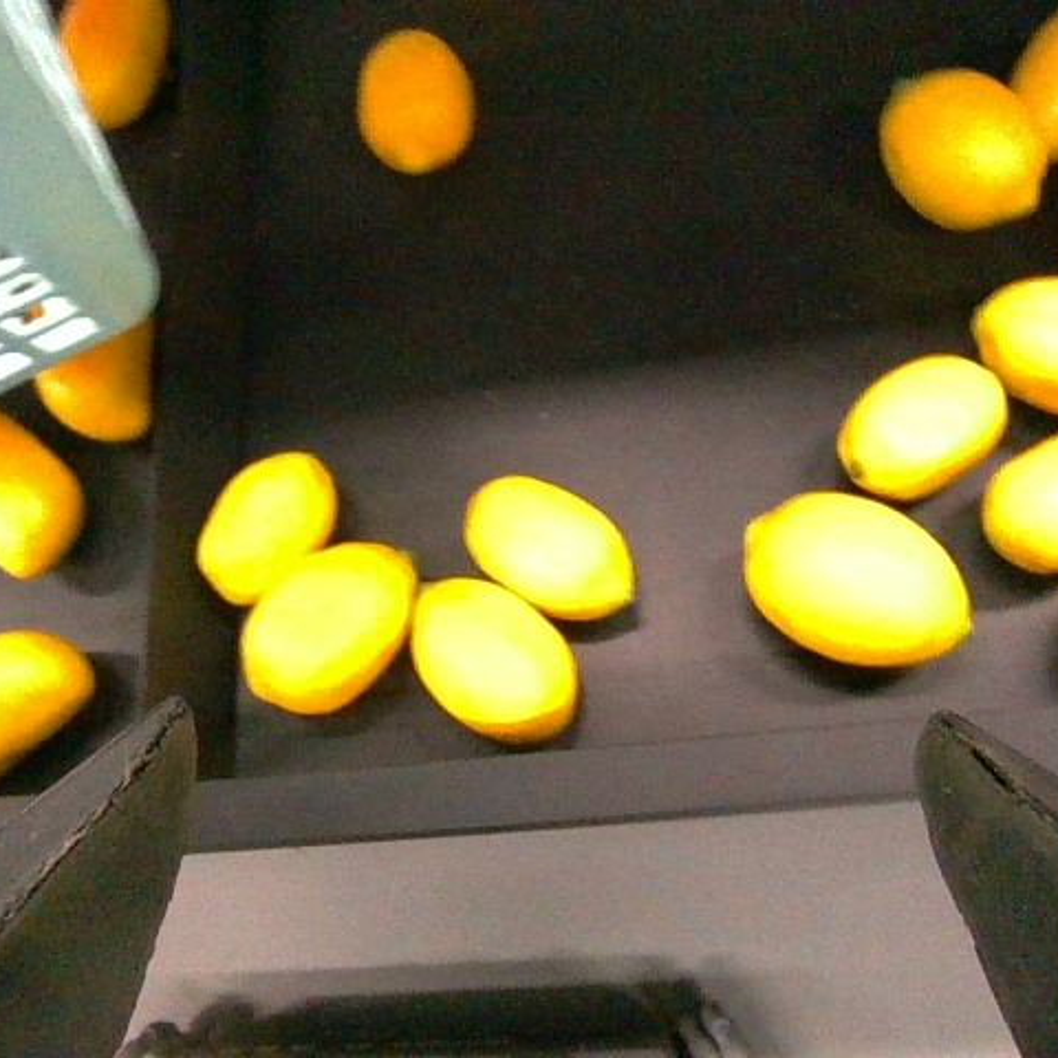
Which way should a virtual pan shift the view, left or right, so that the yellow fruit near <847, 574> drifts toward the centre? right
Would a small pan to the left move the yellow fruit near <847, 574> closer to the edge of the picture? yes
